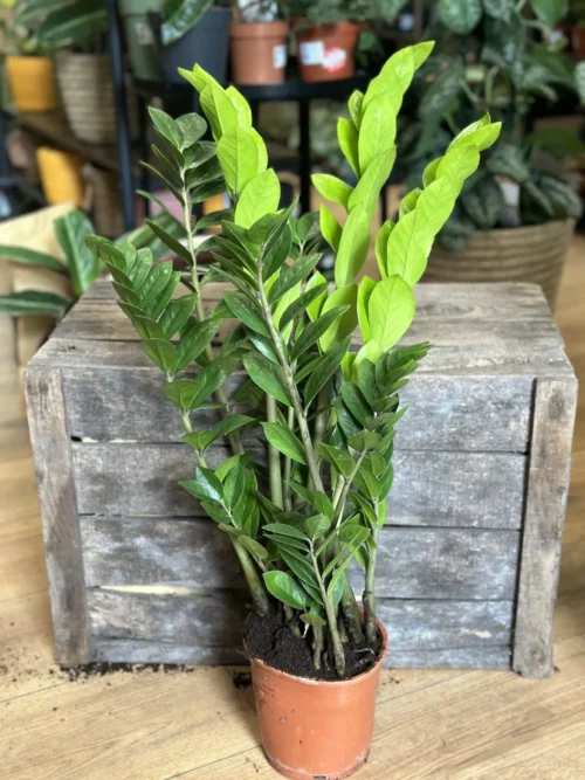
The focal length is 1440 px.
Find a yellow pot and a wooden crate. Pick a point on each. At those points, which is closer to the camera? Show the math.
Yellow pot: pixel (32, 83), depth: about 332.3 cm
Wooden crate: pixel (425, 539), depth: about 169.7 cm
Compare the depths: 169.7 < 332.3
Answer: wooden crate
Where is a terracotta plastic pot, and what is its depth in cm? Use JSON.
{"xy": [259, 53], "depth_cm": 237.9}
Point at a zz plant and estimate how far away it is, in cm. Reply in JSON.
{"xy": [294, 347], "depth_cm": 150.4}
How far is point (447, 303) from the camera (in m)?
1.817
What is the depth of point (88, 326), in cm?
175.1
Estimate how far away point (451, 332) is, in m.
1.732
